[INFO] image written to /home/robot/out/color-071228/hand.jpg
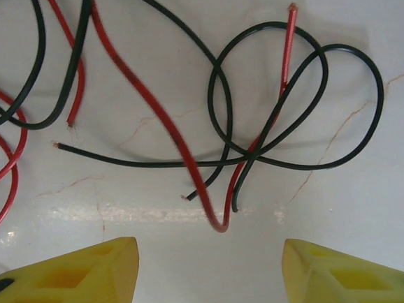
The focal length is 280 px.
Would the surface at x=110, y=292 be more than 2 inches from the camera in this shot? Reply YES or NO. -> YES
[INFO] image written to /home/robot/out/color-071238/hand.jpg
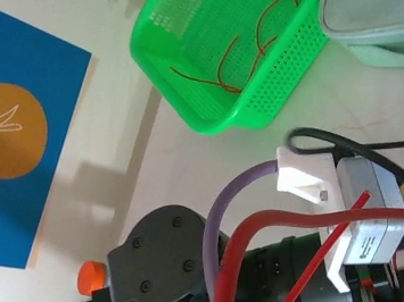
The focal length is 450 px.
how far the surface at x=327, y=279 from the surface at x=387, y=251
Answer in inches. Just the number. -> 1.8
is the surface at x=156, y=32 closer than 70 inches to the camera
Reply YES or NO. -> YES
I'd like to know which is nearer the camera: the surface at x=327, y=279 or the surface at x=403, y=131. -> surface at x=327, y=279
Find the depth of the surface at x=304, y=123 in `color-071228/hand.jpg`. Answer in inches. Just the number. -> 6.2
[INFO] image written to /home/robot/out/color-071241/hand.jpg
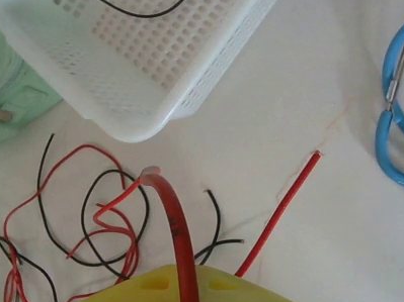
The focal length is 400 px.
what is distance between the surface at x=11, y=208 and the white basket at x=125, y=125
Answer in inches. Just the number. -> 10.5
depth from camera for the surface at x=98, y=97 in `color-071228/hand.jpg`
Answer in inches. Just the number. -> 6.1
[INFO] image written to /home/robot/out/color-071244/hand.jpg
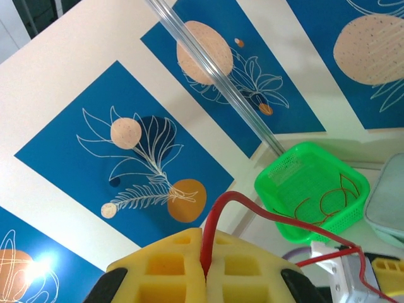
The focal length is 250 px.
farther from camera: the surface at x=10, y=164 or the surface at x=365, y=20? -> surface at x=10, y=164
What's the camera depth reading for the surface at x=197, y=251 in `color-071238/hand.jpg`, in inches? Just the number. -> 9.1
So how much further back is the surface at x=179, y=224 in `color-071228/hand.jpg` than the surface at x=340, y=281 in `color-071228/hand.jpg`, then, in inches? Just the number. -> 4.2
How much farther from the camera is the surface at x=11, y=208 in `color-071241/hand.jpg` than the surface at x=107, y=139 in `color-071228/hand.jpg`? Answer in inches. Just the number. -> 12.7
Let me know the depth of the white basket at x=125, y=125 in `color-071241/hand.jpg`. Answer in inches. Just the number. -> 12.0
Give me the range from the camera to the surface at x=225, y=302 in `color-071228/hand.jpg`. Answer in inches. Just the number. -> 7.6
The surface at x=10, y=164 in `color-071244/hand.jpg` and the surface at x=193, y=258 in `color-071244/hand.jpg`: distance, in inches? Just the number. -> 31.7
